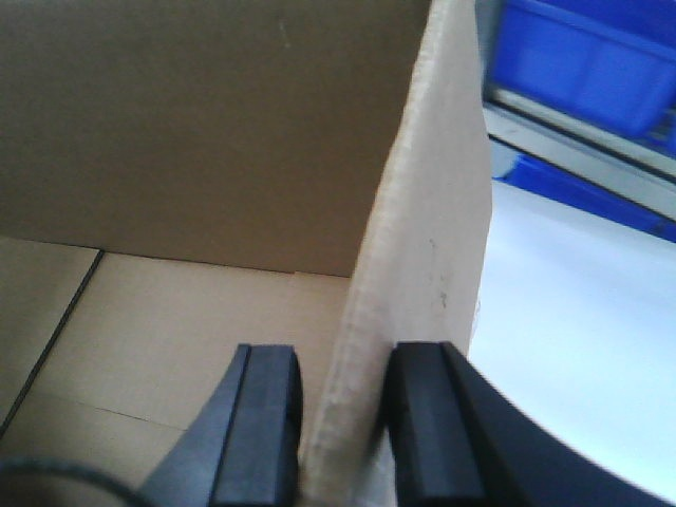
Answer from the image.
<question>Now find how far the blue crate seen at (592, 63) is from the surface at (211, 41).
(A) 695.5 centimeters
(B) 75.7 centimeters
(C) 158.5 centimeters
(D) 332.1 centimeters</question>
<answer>B</answer>
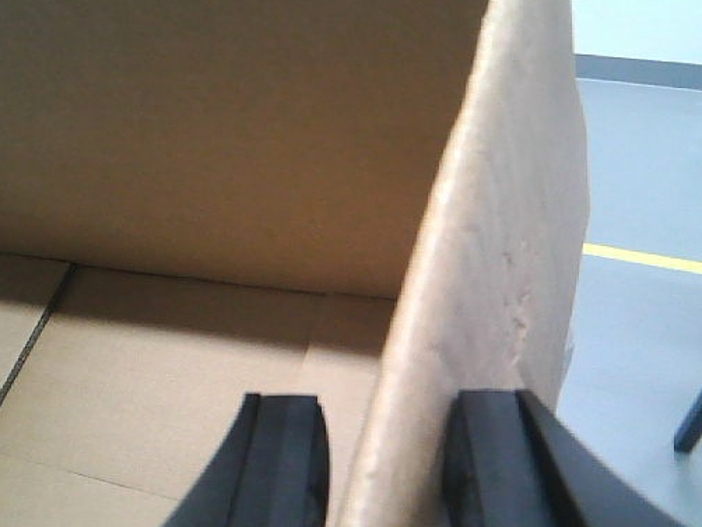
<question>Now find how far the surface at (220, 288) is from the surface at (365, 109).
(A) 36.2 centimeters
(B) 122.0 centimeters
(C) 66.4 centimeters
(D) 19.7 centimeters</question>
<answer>D</answer>
